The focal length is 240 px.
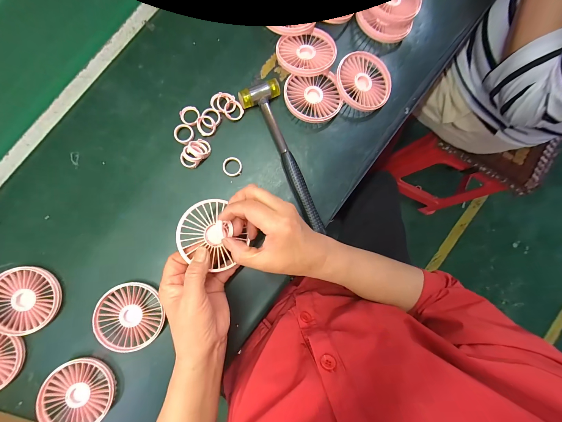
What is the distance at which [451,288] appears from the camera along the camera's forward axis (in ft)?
0.955

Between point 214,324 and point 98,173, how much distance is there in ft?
0.918

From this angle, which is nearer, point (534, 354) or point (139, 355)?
point (534, 354)

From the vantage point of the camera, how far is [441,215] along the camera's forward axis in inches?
50.61

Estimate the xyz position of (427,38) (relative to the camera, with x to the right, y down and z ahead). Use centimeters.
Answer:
(24.5, -28.8, 39.4)

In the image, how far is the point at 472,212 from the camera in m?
1.264

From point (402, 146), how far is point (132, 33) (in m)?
0.894

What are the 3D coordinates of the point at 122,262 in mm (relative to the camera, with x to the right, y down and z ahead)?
(-227, 74, 338)

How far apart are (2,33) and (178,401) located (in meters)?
0.591

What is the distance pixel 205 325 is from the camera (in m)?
0.247

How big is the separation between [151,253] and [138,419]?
250 millimetres

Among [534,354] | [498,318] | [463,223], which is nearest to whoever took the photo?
[534,354]

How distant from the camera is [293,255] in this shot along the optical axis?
24.8 centimetres

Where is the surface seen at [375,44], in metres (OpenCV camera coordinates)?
(0.151, -0.265, 0.377)

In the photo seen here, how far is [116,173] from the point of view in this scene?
34.9 centimetres

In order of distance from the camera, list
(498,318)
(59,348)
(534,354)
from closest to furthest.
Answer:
1. (534,354)
2. (498,318)
3. (59,348)

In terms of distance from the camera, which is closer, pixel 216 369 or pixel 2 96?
pixel 216 369

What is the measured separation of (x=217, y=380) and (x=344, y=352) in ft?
0.500

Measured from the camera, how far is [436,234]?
1327 mm

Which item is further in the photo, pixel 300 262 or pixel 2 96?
pixel 2 96

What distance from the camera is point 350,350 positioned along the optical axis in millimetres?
248

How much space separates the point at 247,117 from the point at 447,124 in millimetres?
535

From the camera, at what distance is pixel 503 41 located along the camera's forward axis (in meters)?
0.456
